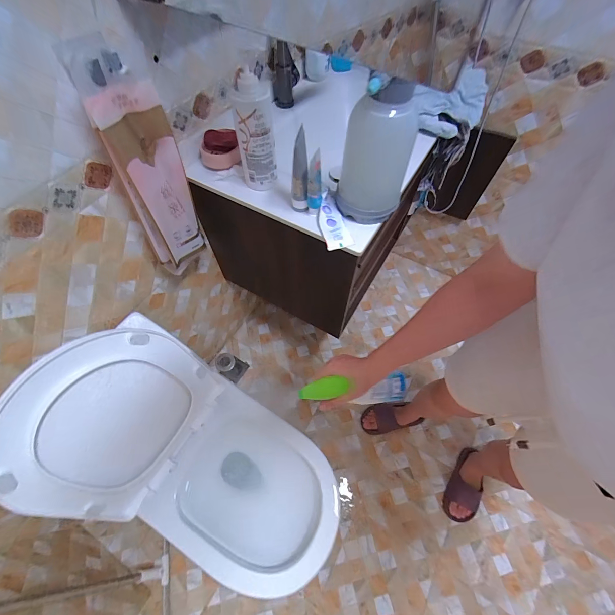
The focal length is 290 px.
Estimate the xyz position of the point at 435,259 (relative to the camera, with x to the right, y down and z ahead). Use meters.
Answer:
(0.676, -0.251, 1.516)

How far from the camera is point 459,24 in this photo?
92.0 cm

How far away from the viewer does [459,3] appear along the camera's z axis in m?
0.888

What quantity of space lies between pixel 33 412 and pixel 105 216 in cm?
38.8

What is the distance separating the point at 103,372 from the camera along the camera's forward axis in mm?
535

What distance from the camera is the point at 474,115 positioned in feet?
2.489

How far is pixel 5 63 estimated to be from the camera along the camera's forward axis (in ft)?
1.256

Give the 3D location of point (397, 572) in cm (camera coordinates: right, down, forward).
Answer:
(30.2, 88.7, 96.0)

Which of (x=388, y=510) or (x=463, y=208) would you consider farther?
(x=463, y=208)

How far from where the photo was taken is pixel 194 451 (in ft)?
2.607

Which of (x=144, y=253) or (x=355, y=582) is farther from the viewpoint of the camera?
(x=355, y=582)

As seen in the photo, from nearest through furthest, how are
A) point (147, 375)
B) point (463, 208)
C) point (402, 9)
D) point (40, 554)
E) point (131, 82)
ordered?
point (131, 82) < point (147, 375) < point (40, 554) < point (402, 9) < point (463, 208)

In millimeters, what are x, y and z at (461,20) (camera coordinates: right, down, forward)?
(489, -909, 910)

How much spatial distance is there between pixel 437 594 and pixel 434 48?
1.807 metres

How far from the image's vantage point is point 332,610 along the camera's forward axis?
91.1 centimetres

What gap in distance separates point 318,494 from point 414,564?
0.544 meters

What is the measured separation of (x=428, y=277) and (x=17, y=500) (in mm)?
1584

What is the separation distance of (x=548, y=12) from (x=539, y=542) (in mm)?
1568

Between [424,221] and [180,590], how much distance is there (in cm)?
168.7

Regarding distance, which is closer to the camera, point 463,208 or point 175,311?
point 175,311

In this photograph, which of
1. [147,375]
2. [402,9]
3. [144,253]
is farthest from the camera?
[402,9]

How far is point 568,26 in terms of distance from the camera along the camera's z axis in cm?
71.9

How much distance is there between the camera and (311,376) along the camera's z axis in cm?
125.5
